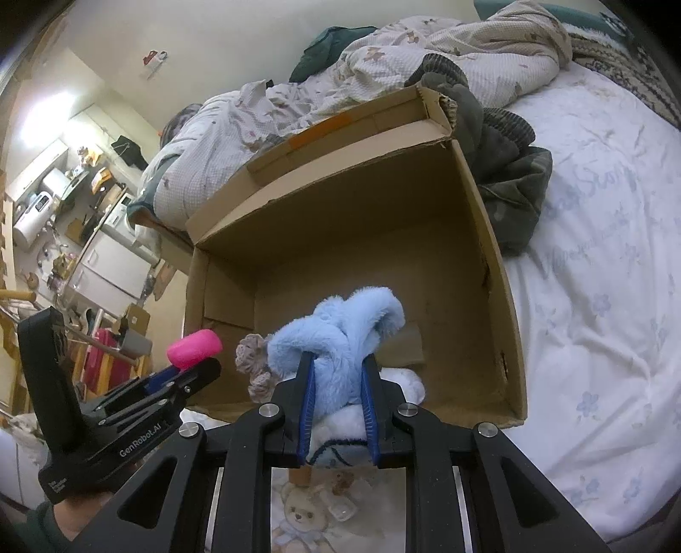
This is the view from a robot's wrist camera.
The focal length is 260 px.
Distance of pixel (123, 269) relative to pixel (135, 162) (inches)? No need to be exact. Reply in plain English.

About 55 in apart.

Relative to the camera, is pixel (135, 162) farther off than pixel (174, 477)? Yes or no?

yes

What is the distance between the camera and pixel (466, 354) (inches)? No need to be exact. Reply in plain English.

It's about 8 in away.

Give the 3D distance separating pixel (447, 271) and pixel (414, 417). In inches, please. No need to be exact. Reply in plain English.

Around 7 in.

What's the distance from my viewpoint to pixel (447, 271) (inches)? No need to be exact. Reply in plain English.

I'd say 9 in.

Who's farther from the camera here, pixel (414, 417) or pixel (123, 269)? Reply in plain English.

The more distant is pixel (123, 269).

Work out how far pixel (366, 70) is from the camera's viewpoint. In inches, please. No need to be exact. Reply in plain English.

That's 13 in.

